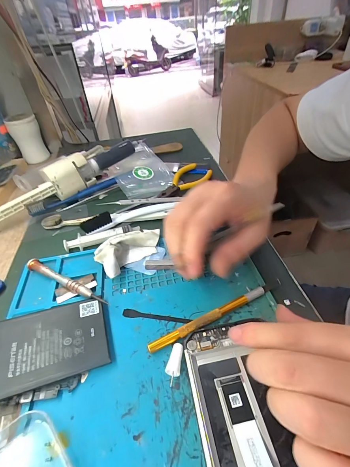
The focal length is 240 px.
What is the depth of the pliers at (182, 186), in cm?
37.5
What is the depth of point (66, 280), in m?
0.241
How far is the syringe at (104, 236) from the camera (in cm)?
29.9
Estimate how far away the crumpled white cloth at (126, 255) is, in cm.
27.7
